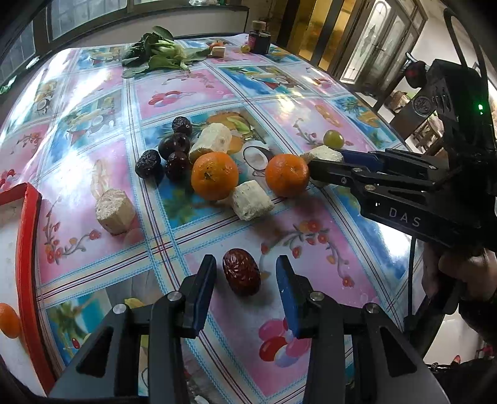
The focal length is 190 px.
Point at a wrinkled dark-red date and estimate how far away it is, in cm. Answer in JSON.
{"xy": [240, 268], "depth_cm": 11.3}
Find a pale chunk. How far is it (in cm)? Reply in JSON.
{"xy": [114, 209], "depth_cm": 11.0}
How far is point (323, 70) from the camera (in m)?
0.350
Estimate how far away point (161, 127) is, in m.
0.181
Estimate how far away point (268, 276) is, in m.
0.130
